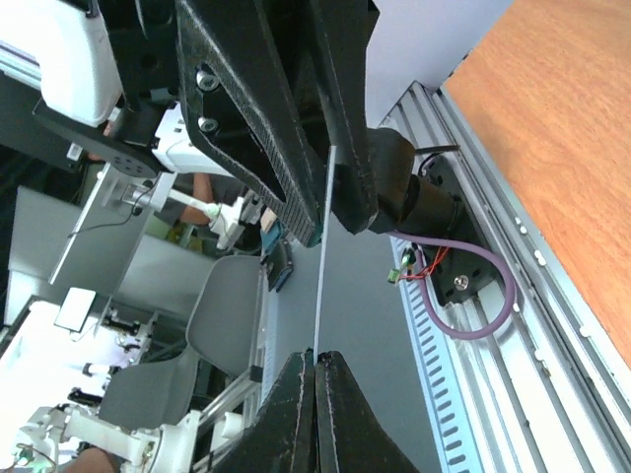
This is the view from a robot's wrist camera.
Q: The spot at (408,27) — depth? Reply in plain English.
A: 0.590 metres or so.
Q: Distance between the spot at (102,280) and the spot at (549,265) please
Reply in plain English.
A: roughly 0.890 metres
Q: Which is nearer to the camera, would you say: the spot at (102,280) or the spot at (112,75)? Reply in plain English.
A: It looks like the spot at (112,75) is nearer.
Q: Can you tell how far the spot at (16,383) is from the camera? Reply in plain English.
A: It's roughly 2.984 metres from the lens.
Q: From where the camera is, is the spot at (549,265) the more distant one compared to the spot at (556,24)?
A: no
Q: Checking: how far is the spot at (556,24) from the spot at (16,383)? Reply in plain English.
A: 3.894 metres or so.
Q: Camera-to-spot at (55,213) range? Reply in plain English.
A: Depth: 2.707 metres.
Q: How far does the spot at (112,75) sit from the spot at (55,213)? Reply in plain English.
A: Around 2.897 metres, point to point.
